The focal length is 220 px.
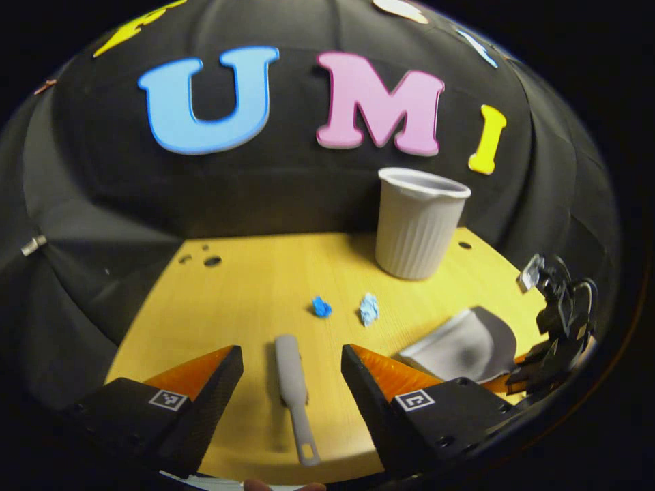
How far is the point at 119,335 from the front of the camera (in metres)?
0.287

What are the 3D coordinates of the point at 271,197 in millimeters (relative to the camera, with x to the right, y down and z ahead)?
(-134, -134, 505)

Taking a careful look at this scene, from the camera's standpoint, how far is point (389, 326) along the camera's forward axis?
37.4 centimetres

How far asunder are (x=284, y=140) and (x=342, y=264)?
0.354 metres

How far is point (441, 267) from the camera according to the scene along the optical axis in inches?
20.88

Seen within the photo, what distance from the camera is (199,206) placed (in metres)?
0.472

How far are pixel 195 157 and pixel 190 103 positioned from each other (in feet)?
0.484

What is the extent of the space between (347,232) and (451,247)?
344 mm

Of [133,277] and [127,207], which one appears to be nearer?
[127,207]

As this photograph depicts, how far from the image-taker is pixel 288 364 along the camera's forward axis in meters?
0.256

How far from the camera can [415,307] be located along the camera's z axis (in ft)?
1.354

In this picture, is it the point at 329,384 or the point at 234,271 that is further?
the point at 234,271

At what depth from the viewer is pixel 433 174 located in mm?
542

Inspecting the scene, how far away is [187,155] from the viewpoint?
14.68 inches

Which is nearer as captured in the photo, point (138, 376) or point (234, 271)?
point (138, 376)

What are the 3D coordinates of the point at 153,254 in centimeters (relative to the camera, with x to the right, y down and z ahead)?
(-52.4, 2.8, 50.8)

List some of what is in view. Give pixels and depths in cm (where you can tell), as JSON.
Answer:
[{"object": "broom", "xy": [293, 392], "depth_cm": 21.6}, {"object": "square coded tag", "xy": [416, 399]}]

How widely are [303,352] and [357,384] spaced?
0.246 meters
